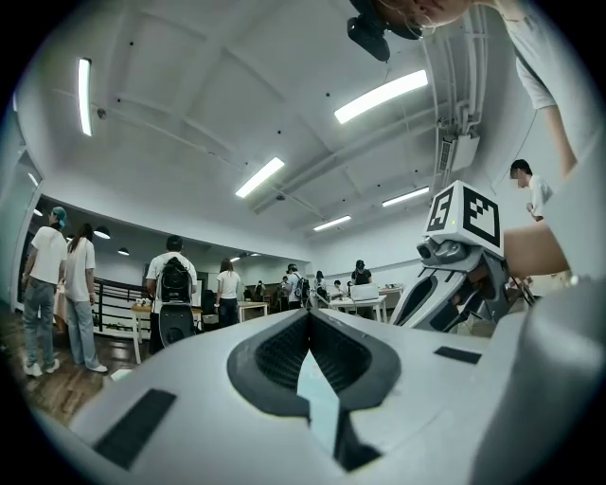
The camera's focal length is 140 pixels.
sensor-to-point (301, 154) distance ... 2.7 m.
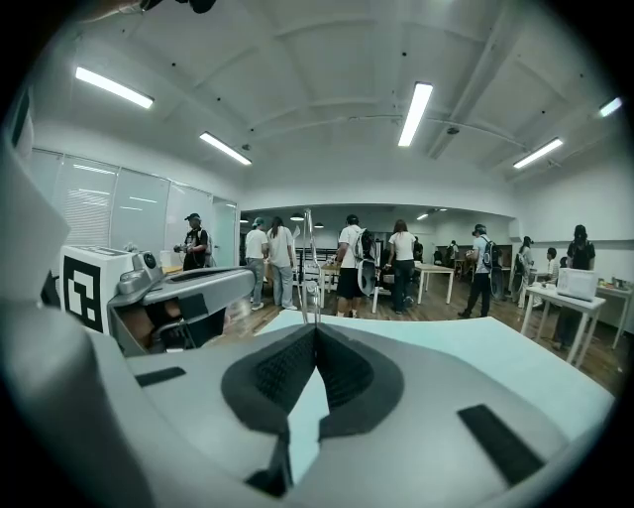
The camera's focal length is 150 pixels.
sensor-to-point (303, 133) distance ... 2.8 m.
